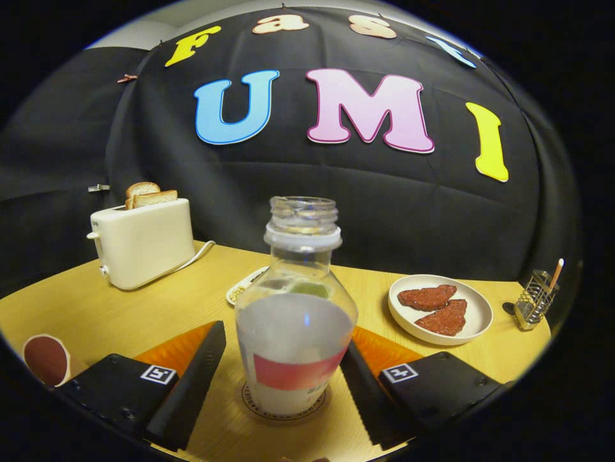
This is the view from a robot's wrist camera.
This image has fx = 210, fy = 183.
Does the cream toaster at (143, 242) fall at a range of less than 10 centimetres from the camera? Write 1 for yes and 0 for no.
0

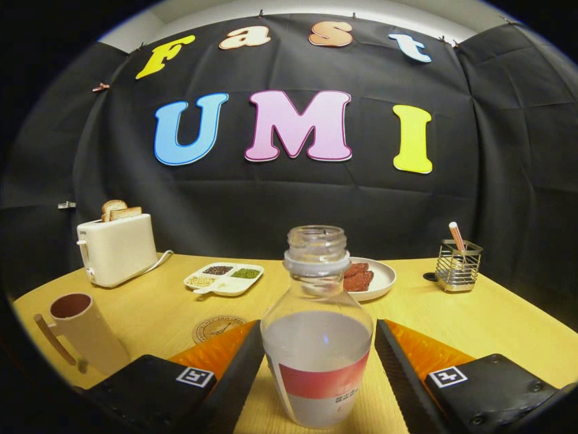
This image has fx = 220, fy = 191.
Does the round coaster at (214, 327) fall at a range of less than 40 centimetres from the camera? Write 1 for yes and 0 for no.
1

